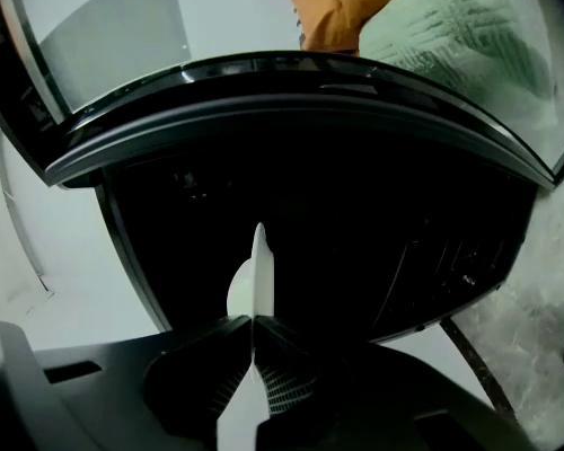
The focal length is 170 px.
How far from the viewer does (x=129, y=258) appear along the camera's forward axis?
6.20 inches

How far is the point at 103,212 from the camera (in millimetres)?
130

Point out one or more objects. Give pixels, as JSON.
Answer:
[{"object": "plate", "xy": [257, 284]}, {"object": "fridge", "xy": [364, 220]}]

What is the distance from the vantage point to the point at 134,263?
16.1cm

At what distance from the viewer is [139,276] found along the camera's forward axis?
0.551 ft
